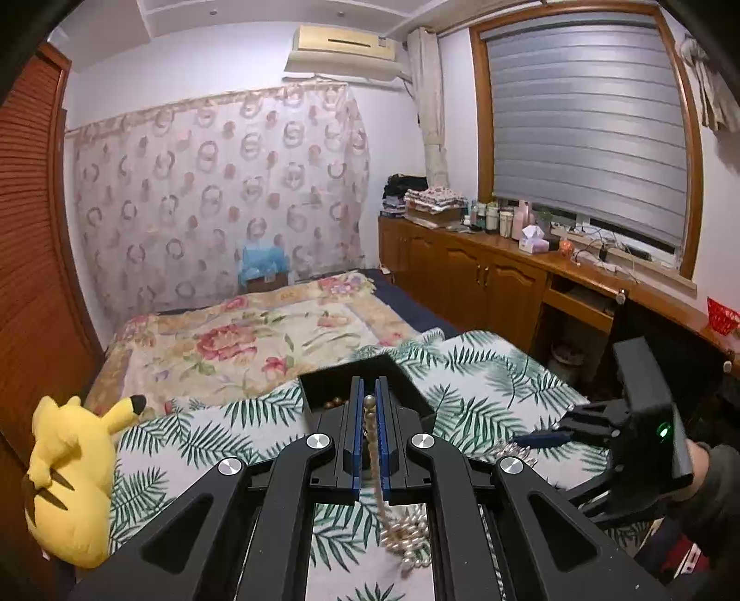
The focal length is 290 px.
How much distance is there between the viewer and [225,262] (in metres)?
1.85

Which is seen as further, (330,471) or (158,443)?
(158,443)

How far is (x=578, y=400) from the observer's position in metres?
0.34

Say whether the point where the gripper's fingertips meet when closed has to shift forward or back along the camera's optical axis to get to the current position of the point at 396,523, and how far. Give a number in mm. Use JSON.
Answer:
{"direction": "forward", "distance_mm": 86}

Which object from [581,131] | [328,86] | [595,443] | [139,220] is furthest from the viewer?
[328,86]

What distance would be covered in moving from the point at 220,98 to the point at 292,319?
167.7 cm

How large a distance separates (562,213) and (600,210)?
277 mm

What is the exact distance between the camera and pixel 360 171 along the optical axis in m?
2.03

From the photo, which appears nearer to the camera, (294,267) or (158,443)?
(158,443)

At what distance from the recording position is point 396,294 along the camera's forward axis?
1416 mm

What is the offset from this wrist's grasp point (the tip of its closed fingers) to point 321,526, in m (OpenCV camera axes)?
(-0.048, 0.174, 0.091)

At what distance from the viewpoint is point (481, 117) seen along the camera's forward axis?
1.52m

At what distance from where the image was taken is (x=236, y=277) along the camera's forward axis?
1928 mm

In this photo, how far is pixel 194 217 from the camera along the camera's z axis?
1608 mm

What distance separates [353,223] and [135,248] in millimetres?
1692

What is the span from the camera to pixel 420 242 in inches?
74.36

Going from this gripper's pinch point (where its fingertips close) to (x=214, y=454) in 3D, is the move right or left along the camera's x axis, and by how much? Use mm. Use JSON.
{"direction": "left", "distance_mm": 195}

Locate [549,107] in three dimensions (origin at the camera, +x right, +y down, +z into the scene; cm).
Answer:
(108.5, -126.1, 111.3)

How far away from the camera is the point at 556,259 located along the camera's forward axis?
1182 mm

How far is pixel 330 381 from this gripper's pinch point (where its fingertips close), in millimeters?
244

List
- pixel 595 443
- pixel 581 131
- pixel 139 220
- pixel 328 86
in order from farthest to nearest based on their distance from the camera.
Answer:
pixel 328 86, pixel 139 220, pixel 581 131, pixel 595 443

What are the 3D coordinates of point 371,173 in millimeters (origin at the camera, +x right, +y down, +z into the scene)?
(12, -1140, 2090)

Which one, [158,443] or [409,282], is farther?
[409,282]

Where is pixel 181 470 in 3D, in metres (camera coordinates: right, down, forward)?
(-0.233, 0.193, 0.255)

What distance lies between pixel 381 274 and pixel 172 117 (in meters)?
1.83

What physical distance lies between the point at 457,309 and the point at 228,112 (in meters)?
2.07

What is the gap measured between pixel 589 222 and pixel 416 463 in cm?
178.7
